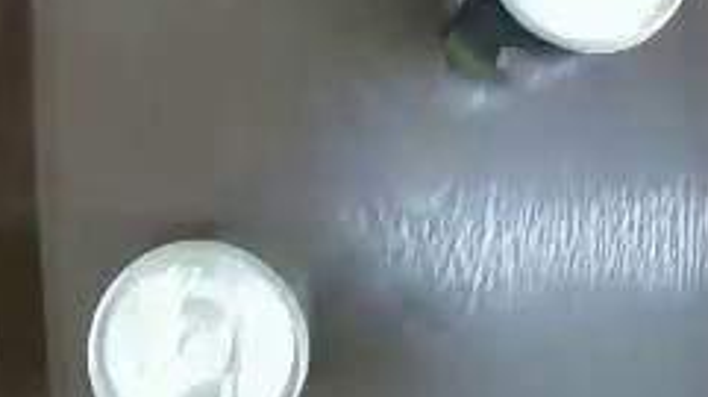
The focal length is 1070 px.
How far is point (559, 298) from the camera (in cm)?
37.4
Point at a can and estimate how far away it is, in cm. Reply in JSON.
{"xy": [198, 327], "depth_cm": 24.9}
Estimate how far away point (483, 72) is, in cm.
34.9
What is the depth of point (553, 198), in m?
0.371
